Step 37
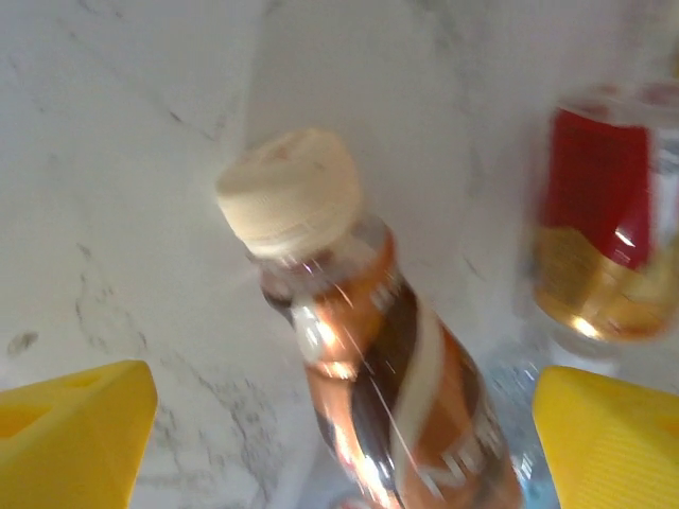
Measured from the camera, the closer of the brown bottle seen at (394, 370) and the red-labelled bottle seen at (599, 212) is the brown bottle.
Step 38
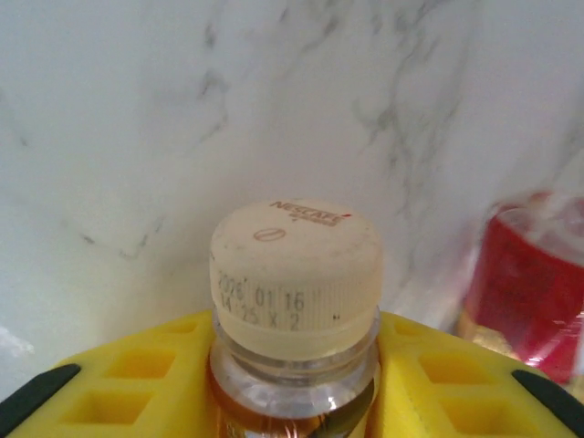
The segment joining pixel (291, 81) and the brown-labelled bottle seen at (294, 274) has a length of 0.04 m.
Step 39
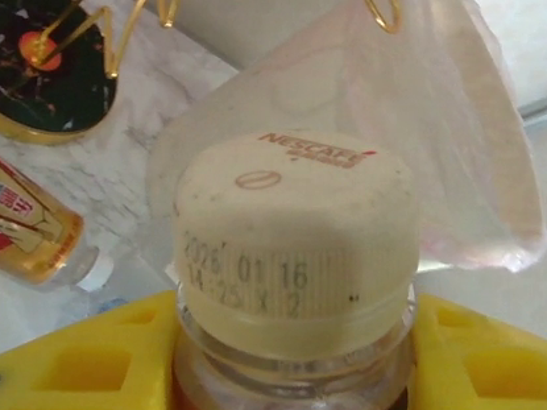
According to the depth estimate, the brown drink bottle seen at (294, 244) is 0.06 m from the camera.
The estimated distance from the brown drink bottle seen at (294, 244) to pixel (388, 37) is 0.29 m.
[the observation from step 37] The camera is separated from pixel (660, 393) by 0.08 m.
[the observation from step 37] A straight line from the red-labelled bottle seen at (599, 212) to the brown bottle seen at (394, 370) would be 0.10 m long.
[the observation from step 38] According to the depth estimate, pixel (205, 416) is 0.07 m from the camera.
